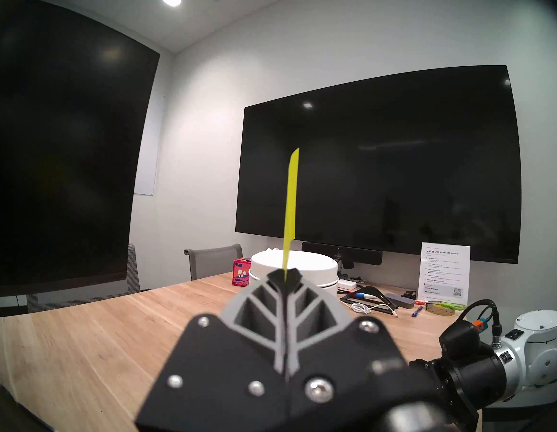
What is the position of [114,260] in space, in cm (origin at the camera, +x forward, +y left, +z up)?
(32.2, 24.2, -6.6)

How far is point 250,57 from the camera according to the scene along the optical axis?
1.930 m

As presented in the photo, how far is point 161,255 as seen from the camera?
2.542 meters

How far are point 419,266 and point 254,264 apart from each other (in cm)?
111.2

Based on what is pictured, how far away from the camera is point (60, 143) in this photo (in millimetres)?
233

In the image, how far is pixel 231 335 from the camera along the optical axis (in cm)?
7.3

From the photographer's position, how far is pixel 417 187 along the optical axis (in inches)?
42.29

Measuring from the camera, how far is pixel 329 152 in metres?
1.337

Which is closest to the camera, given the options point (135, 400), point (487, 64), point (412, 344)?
point (135, 400)

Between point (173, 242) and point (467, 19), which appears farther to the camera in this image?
point (173, 242)

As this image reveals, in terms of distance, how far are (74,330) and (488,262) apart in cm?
166.4

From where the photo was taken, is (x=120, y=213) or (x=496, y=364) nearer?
(x=496, y=364)

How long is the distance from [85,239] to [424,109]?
138.3 cm

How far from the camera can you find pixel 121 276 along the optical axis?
13.18 inches

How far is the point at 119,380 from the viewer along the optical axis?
0.385 metres

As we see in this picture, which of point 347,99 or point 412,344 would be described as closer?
point 412,344

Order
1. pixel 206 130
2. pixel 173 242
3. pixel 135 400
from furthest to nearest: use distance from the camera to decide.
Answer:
pixel 173 242, pixel 206 130, pixel 135 400

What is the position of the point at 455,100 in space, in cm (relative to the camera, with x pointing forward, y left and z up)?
(97.5, -86.6, 56.5)

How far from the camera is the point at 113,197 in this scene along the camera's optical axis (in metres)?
0.306

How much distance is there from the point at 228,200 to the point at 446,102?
1.651 meters

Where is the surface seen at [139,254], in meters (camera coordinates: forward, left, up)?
(2.666, 1.658, -0.454)

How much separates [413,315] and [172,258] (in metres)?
2.304

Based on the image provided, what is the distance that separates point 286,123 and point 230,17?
1.598m
